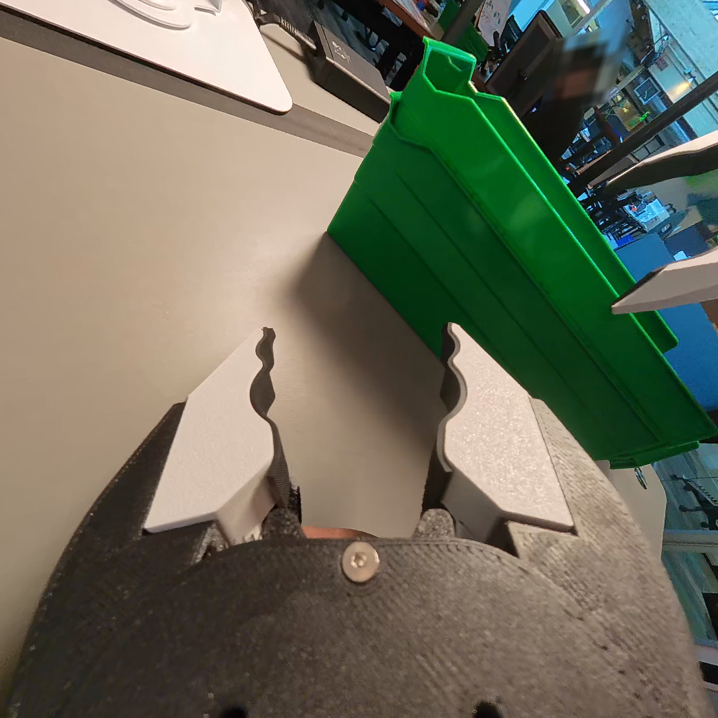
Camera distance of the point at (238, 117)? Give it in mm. The depth is 240 millimeters.
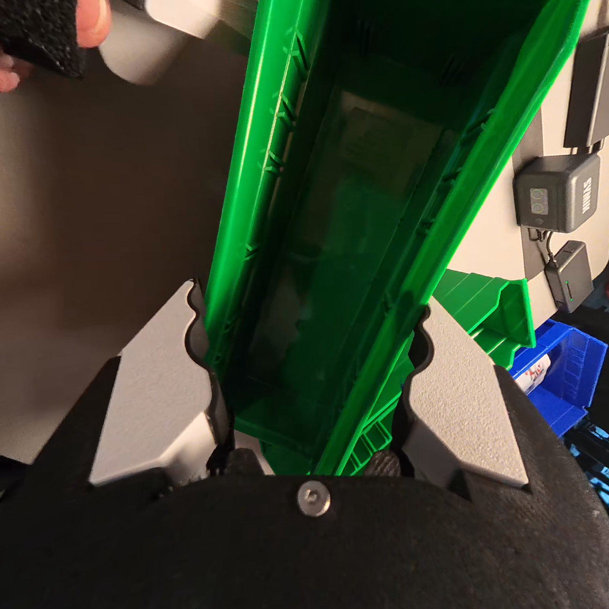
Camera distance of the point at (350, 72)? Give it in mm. The depth is 168 millimeters.
